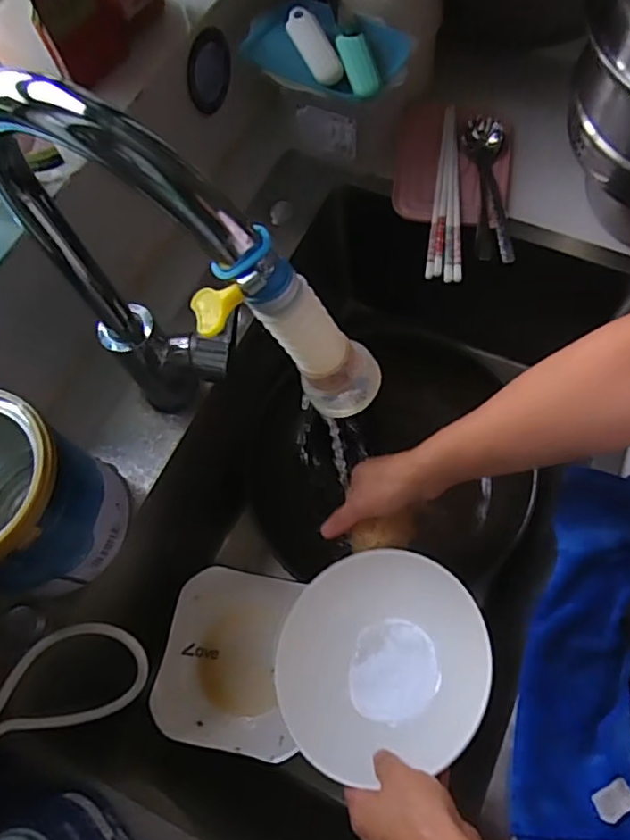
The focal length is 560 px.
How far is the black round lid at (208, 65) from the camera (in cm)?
58.3
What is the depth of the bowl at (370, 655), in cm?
47.4
